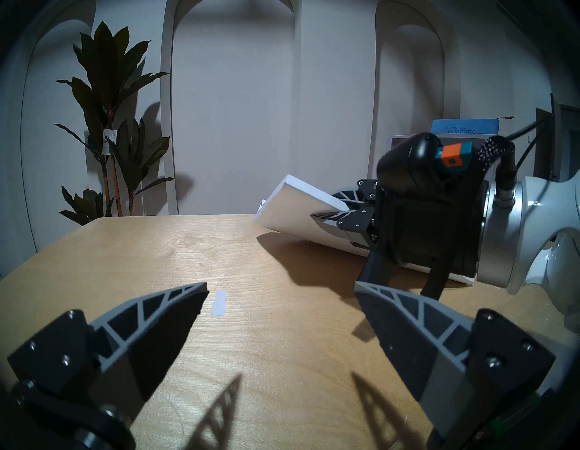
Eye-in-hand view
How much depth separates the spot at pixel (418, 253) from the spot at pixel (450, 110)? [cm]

138.6 cm

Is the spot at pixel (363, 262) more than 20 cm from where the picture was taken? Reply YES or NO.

YES

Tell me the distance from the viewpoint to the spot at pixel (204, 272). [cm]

29.5 cm

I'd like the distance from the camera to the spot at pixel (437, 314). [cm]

7.1 cm

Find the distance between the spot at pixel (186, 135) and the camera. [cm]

137.2 cm

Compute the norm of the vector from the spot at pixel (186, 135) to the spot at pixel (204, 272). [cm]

135.9 cm

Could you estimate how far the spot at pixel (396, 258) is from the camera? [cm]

17.2 cm

